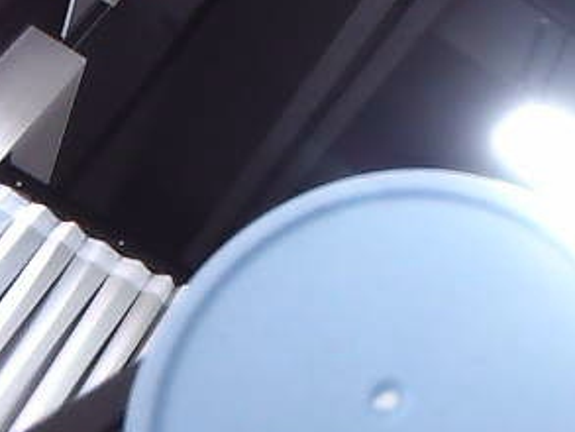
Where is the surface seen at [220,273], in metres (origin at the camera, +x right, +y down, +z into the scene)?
(-0.008, 0.007, 0.111)

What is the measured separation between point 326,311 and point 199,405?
17 mm

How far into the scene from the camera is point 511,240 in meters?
0.106

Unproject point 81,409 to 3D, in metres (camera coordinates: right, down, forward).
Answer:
(-0.023, 0.022, 0.109)

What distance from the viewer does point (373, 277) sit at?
0.352 ft

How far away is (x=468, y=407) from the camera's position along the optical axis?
97mm

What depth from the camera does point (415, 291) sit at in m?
0.105

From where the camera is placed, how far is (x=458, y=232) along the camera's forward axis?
4.25 inches

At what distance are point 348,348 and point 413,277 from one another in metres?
0.011

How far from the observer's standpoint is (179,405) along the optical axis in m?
0.104

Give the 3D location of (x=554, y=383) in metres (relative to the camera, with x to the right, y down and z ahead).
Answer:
(0.029, 0.019, 0.096)

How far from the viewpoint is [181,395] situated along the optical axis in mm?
104

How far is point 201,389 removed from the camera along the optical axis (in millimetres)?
104

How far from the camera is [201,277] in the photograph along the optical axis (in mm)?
112
